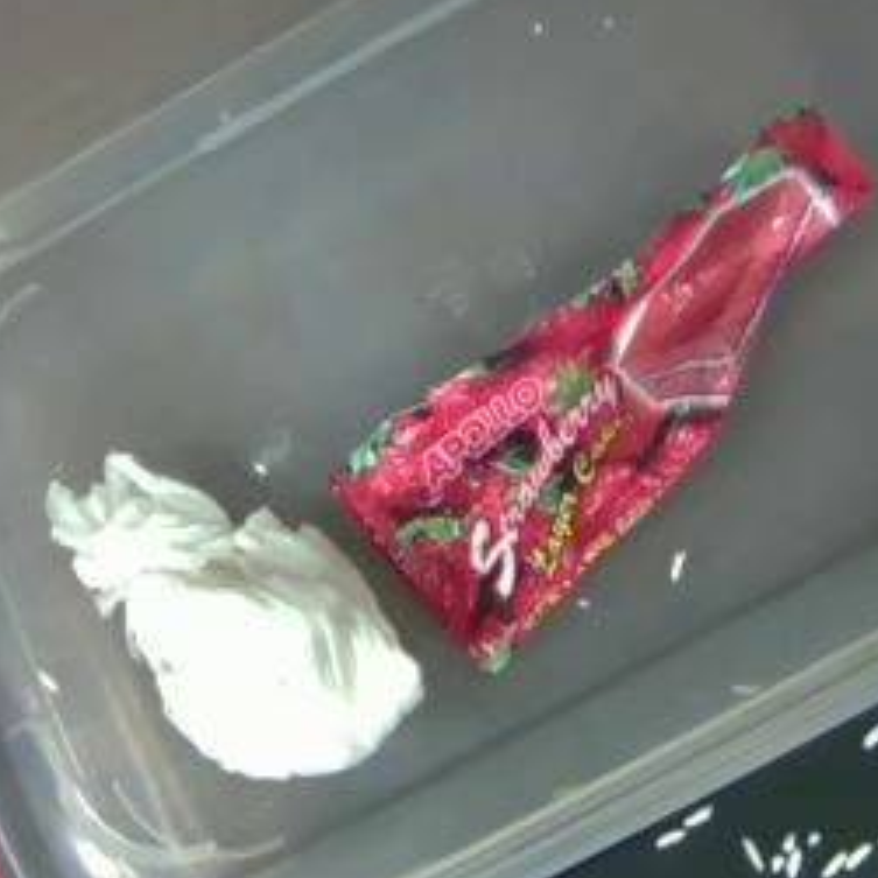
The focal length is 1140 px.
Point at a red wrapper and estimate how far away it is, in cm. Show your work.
Location: (494, 484)
Edge pixels: (407, 579), (842, 143)
Size in pixels = sqrt((842 - 407)**2 + (579 - 143)**2) = 616 px
Physical size ~ 13.6 cm
Distance from the camera = focal length * physical size / size in pixels = 1140 * 13.6 / 616 = 25.2 cm
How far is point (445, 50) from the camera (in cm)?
28.5
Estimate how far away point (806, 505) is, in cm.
24.8
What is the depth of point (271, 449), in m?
0.27
